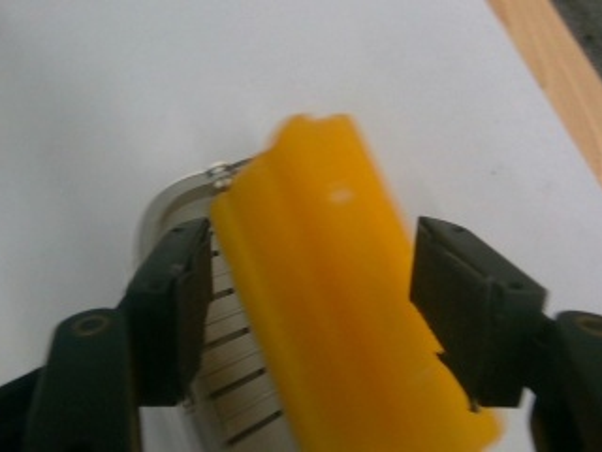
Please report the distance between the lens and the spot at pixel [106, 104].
approx. 8.3 in
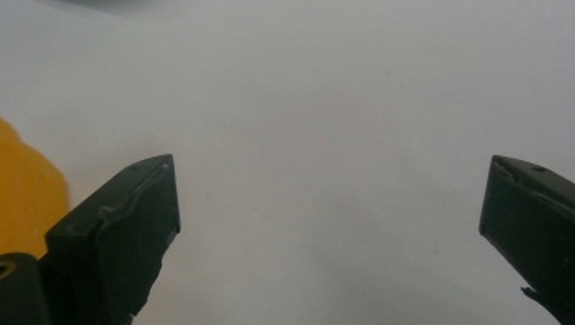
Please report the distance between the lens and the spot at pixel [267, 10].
approx. 9.6 in
